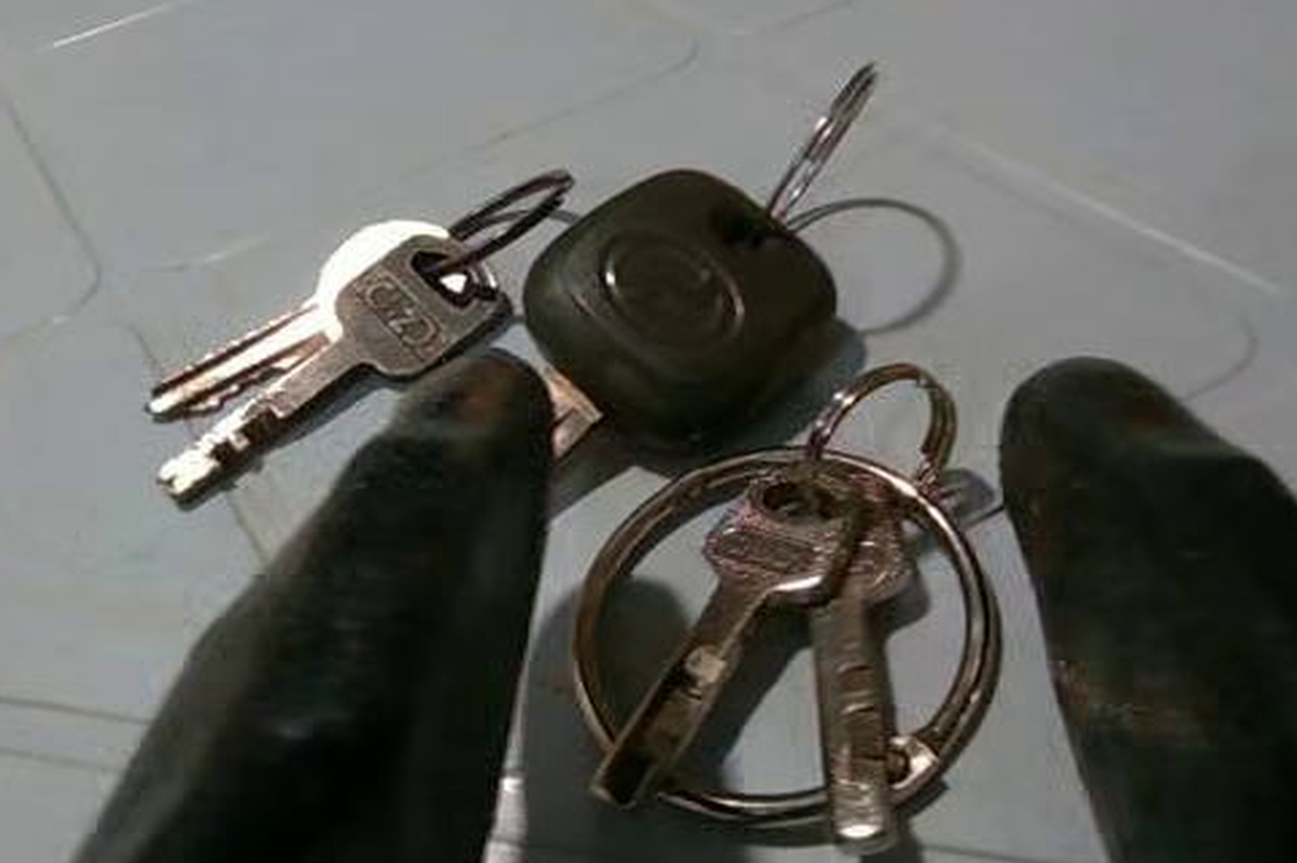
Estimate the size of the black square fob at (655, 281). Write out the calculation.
Physical size: about 3.2 cm
Opposite edges: (586, 215), (775, 396)
Apparent size = sqrt((775 - 586)^2 + (396 - 215)^2) = 262 px
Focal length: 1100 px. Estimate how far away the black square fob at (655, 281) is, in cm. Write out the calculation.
Depth = focal length * physical size / apparent size = 1100 * 3.2 / 262 = 13.4 cm
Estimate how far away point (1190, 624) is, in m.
0.070
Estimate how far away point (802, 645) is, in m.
0.109
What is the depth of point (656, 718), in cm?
10.0
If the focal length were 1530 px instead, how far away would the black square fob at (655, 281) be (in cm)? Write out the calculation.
Depth = focal length * physical size / apparent size = 1530 * 3.2 / 262 = 18.7 cm
